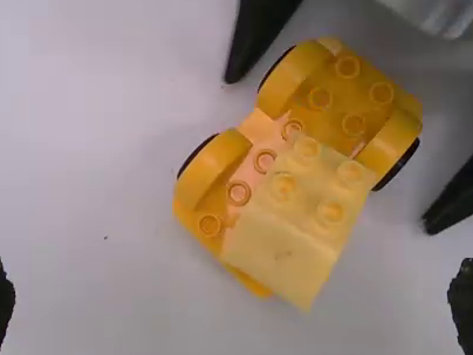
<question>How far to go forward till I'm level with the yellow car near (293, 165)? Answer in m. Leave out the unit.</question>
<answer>0.065</answer>
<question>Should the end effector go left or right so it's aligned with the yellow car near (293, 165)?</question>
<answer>right</answer>
